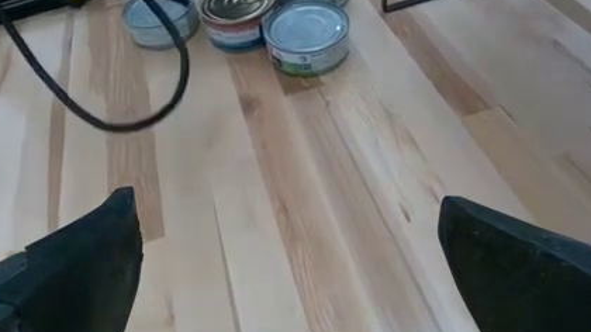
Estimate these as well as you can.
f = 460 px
Are the camera and the surface at (193, 28) separated by more than 20 cm?
Yes
How far from the camera would you say the surface at (424, 34) is? Tell me briefly.
About 47.7 cm from the camera.
How far is the surface at (424, 34) from the surface at (573, 30)? Tell me briefly.
13.9 cm
I need to know: is the surface at (573, 30) over 100 cm from the camera?
No
I need to know which of the surface at (519, 262) and the surface at (237, 16) is farther from the camera. Answer in a sentence.
The surface at (237, 16) is farther.
Is the surface at (76, 151) more in the foreground than the surface at (556, 211)?
No
The surface at (193, 28) from the surface at (76, 151), distance? Tell me briefly.
19.6 cm or so.
